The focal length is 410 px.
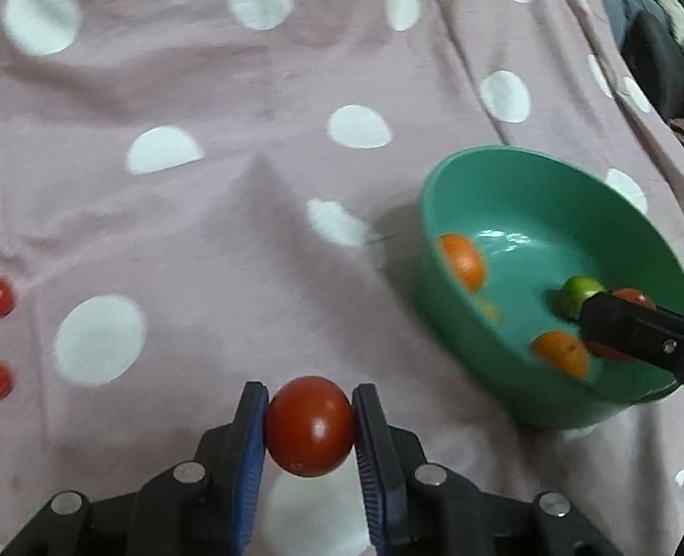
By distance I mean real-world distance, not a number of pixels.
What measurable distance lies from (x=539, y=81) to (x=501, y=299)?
0.338 meters

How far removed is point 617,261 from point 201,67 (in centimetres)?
39.5

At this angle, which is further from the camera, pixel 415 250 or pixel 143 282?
pixel 415 250

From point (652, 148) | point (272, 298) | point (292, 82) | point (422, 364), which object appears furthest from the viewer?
point (652, 148)

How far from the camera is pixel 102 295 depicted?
25.5 cm

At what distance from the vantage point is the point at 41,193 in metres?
0.256

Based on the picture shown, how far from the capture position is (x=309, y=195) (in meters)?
0.292

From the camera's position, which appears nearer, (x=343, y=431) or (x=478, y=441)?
(x=343, y=431)

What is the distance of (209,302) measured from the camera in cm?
26.0

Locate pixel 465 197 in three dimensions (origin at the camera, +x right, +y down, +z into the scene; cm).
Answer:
(9.0, -5.9, 28.6)

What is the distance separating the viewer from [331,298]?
0.814 feet

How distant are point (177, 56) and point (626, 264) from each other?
41.4cm

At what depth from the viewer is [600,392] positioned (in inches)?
5.98

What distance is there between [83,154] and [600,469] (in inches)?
17.86

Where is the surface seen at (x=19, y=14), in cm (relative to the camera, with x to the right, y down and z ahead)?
(-24.9, -21.5, 19.6)

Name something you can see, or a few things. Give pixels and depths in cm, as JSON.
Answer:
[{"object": "red tomato", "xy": [312, 426], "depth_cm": 10.1}, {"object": "pink dotted cloth", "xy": [180, 76], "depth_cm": 31.6}]

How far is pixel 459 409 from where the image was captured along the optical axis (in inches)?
7.53

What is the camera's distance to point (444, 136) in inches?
17.29
